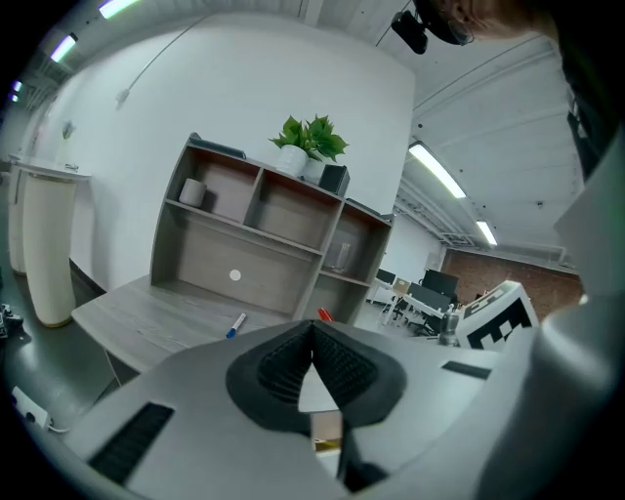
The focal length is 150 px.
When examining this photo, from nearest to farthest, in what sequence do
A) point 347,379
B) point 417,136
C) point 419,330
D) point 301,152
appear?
point 347,379 → point 301,152 → point 417,136 → point 419,330

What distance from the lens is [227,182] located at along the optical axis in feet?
1.787

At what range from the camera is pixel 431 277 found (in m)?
2.144

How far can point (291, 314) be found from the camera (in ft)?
2.170

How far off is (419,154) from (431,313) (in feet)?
7.363

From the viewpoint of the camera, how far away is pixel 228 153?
40.5cm

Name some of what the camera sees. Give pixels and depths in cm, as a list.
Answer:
- blue pen (235, 325): 44.0 cm

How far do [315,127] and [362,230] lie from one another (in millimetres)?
494

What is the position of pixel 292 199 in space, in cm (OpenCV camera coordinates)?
(-8.0, -21.6, 61.2)

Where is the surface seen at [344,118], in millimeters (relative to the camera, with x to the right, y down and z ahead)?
(171, -676, 601)

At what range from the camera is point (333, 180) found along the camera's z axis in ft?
1.689

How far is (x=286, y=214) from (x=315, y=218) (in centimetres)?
13.0

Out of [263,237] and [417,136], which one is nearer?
[263,237]

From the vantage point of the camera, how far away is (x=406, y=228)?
3791 mm

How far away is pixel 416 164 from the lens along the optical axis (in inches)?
77.11

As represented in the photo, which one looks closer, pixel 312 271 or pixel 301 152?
pixel 301 152

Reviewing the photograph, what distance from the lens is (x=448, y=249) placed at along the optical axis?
13.598 ft

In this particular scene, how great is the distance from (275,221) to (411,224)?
14.782ft
